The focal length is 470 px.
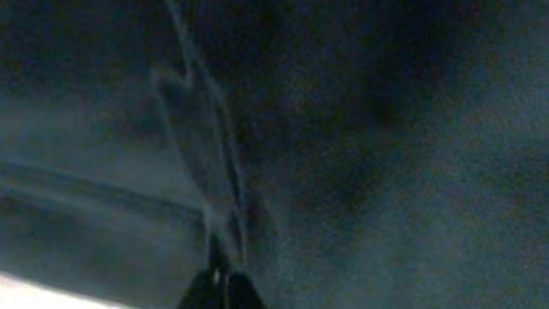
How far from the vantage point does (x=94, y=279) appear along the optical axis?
17.5cm

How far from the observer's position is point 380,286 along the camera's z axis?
13.6cm

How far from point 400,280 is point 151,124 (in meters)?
0.08

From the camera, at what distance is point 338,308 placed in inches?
5.73

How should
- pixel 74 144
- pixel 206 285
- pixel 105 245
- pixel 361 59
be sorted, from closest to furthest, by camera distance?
pixel 206 285 < pixel 361 59 < pixel 74 144 < pixel 105 245

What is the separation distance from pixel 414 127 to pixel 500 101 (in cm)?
1.8

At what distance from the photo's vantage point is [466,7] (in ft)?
0.31

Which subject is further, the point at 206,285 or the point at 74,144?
the point at 74,144

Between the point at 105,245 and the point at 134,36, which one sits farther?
the point at 105,245

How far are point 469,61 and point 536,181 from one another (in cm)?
3.2

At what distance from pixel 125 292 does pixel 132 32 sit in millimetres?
103

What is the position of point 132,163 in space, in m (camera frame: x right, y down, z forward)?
(-0.043, 0.003, 0.137)

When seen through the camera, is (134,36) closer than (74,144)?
Yes

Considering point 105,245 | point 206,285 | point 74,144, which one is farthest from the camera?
point 105,245

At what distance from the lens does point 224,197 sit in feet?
0.44

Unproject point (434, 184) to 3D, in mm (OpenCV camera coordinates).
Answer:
(37, 7, 114)

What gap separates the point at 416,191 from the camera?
117mm

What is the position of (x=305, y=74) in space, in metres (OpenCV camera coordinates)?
(0.007, -0.019, 0.113)

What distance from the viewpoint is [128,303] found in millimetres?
175

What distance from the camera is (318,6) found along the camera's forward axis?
0.341ft

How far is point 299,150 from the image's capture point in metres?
0.12
